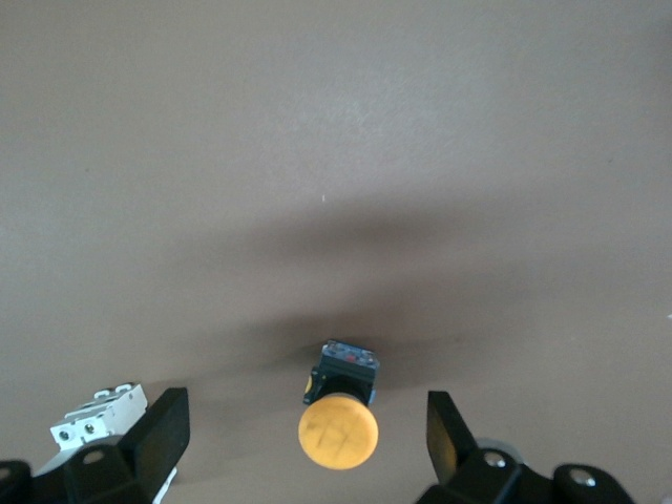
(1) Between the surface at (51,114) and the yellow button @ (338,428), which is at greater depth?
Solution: the surface at (51,114)
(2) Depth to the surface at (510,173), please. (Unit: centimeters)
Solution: 24.1 cm
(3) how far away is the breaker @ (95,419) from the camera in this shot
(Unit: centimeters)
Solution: 24.4 cm
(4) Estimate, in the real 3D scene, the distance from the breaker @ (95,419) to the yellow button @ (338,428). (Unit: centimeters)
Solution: 15.7 cm
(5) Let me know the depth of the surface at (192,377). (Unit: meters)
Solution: 0.281 m
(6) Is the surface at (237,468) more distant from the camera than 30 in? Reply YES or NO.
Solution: NO
